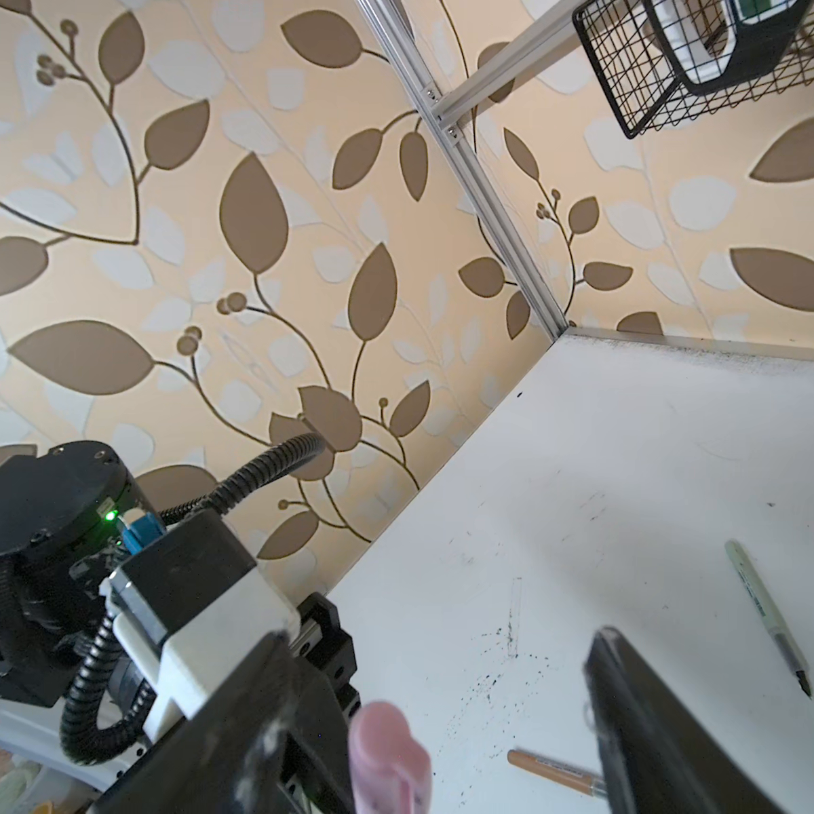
Operator: How far do I need to slide sideways to line up with the brown pen @ (544, 764)? Roughly is fine.
Robot: right: 4 in
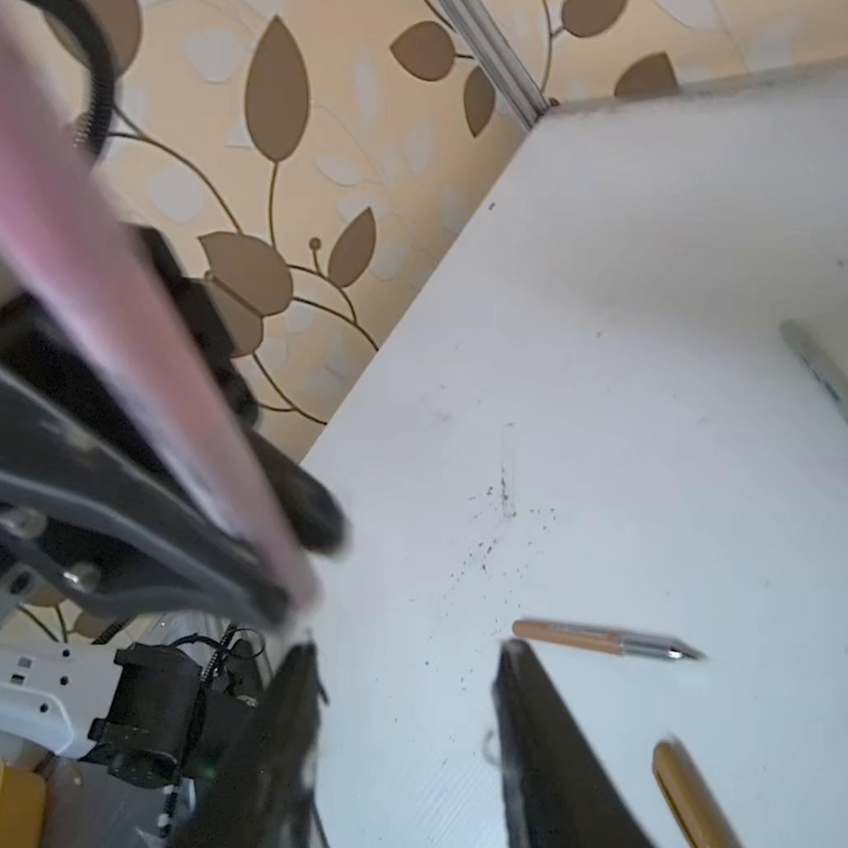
Operator: How far do I need to slide sideways to line up with the brown pen @ (599, 638)? Roughly is fine.
Robot: right: 5 in
